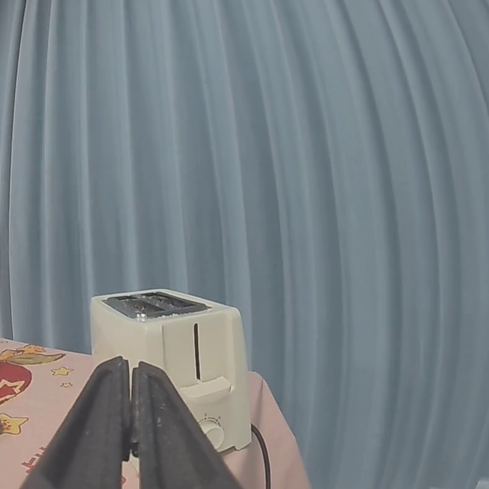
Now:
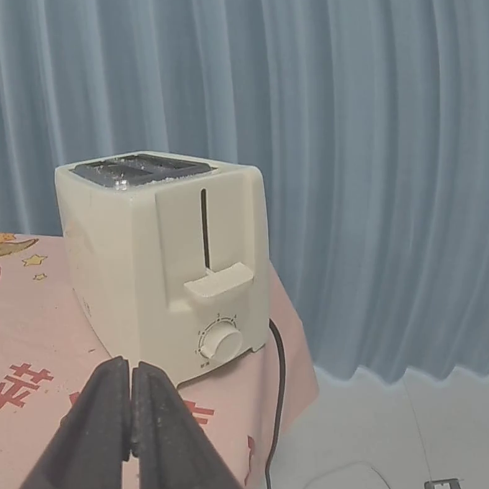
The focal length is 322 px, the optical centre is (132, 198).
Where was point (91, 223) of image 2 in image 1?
[116, 343]
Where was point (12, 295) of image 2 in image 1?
[42, 396]
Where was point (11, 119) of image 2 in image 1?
[48, 242]
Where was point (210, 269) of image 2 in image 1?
[200, 380]
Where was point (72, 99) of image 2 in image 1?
[104, 231]
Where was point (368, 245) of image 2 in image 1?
[379, 371]
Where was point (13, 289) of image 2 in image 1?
[43, 392]
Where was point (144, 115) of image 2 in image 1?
[168, 251]
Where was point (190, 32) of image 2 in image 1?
[210, 179]
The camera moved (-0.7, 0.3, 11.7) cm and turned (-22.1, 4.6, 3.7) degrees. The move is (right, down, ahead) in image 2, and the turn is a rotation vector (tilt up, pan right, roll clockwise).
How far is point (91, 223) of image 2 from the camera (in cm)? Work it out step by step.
In image 1: (116, 343)
Lens distortion: too large to triangulate
Depth ≈ 24.2 cm
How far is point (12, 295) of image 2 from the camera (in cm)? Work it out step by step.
In image 1: (42, 396)
Lens distortion: too large to triangulate
Depth ≈ 40.4 cm
